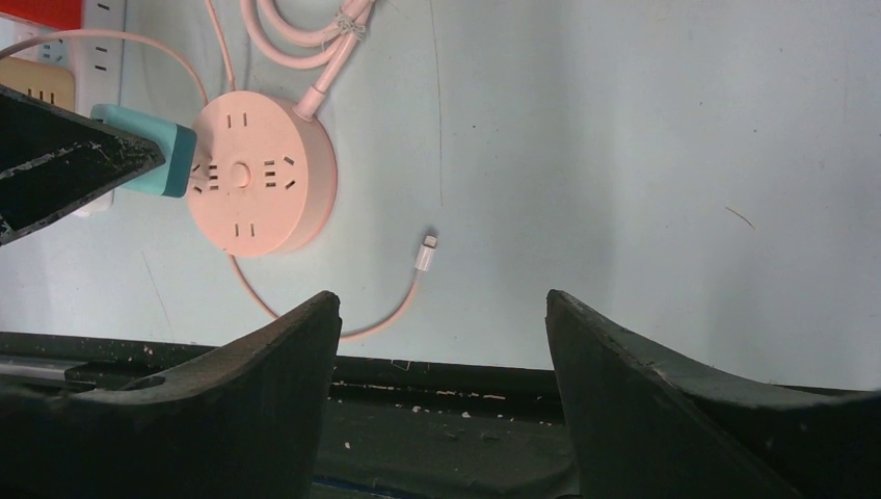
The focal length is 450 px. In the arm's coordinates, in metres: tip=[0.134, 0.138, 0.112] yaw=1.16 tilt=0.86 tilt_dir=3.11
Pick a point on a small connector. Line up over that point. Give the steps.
Small connector: pixel (429, 244)
Spot straight below the gripper: (517, 265)
Gap right in the picture: about -0.050 m
Gap up in the picture: about 0.011 m
Picture right, in the arm's axes = (cos(yaw), sin(yaw)) = (cos(1.16), sin(1.16)) = (0.399, 0.917)
Picture up, in the arm's axes = (-sin(yaw), cos(yaw)) = (-0.917, 0.399)
Move = gap right * picture right + gap up * picture up = -0.050 * (0.399, 0.917) + 0.011 * (-0.917, 0.399) = (-0.030, -0.041) m
Goal = tip + move = (0.134, 0.138) + (-0.030, -0.041) = (0.104, 0.097) m
Length of the move = sqrt((-0.030)^2 + (-0.041)^2) = 0.051 m
Lined up before moving (within 0.02 m)? 0.051 >= 0.02, so no
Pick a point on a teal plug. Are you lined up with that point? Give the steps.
Teal plug: pixel (163, 181)
Spot straight below the gripper: (517, 265)
Gap right in the picture: about -0.177 m
Gap up in the picture: about 0.046 m
Picture right, in the arm's axes = (cos(yaw), sin(yaw)) = (cos(1.16), sin(1.16)) = (0.399, 0.917)
Picture up, in the arm's axes = (-sin(yaw), cos(yaw)) = (-0.917, 0.399)
Move = gap right * picture right + gap up * picture up = -0.177 * (0.399, 0.917) + 0.046 * (-0.917, 0.399) = (-0.113, -0.144) m
Goal = tip + move = (0.134, 0.138) + (-0.113, -0.144) = (0.021, -0.006) m
Length of the move = sqrt((-0.113)^2 + (-0.144)^2) = 0.183 m
Lined up (within 0.02 m)? 0.183 >= 0.02, so no
